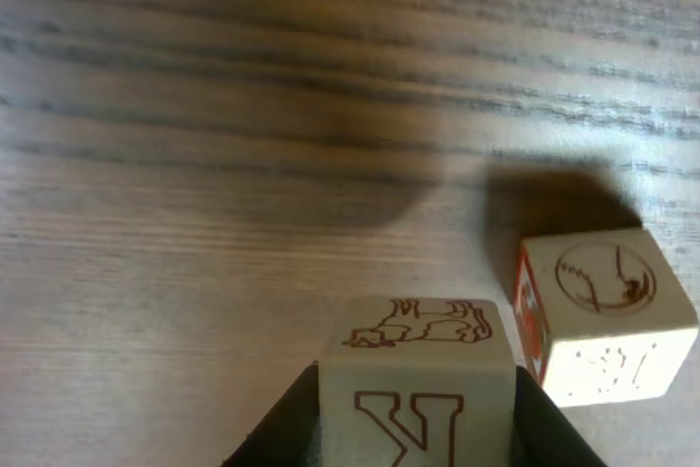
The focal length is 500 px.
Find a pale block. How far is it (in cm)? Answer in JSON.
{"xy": [414, 365], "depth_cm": 7.7}
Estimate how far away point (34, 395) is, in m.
0.154
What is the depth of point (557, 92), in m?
0.095
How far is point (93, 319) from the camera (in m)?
0.131
